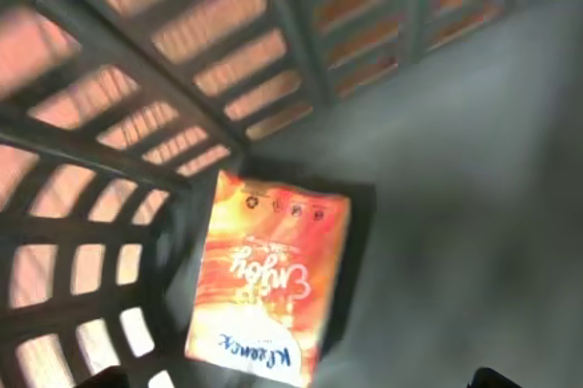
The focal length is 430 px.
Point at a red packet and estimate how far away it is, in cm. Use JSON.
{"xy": [278, 225], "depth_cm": 16.1}
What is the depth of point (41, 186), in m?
0.129
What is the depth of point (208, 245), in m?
0.164
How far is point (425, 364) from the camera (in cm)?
18.3
